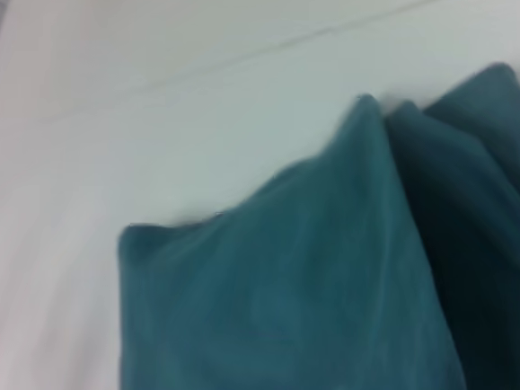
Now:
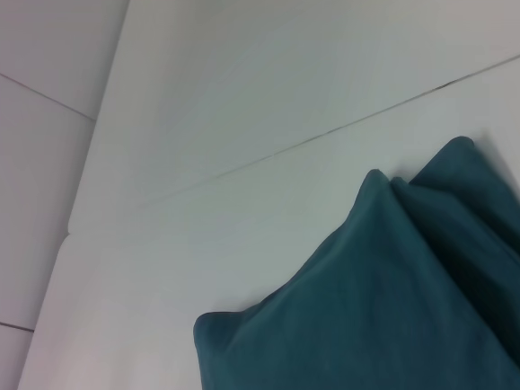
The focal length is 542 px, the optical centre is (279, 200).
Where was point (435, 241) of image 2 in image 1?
[454, 191]
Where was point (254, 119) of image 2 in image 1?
[216, 21]
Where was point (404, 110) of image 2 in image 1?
[420, 26]
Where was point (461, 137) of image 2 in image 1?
[500, 63]
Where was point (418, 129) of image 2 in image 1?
[437, 50]
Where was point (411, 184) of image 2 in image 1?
[425, 114]
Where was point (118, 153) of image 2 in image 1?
[35, 48]
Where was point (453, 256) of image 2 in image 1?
[479, 213]
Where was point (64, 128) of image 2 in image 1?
out of view
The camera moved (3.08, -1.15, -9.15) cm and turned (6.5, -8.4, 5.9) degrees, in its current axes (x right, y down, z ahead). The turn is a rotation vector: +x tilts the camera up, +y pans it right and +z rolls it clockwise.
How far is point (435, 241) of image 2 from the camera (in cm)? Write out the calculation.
Match in image 1: (454, 191)
Lens distortion: small
With the camera's turn undone = (454, 191) rotated by (-6.5, 8.4, -5.9) degrees = (549, 231)
Shift in x = 549 - 435 = 114 px
Pixels from centre = 549 - 279 = 270 px
Depth = (focal length * move right - pixels from centre * move ahead) / shift = (542 * 3.08 - 270 * (-9.15)) / 114 = (1669.36 - (-2470.5)) / 114 = 4139.86 / 114 = 36.3 cm
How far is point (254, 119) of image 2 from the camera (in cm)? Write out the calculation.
Match in image 1: (216, 21)
Lens distortion: small
With the camera's turn undone = (216, 21) rotated by (-6.5, 8.4, -5.9) degrees = (282, 91)
Shift in x = 282 - 254 = 28 px
Pixels from centre = 282 - 279 = 3 px
Depth = (focal length * move right - pixels from centre * move ahead) / shift = (542 * 3.08 - 3 * (-9.15)) / 28 = (1669.36 - (-27.45)) / 28 = 1696.81 / 28 = 60.6 cm
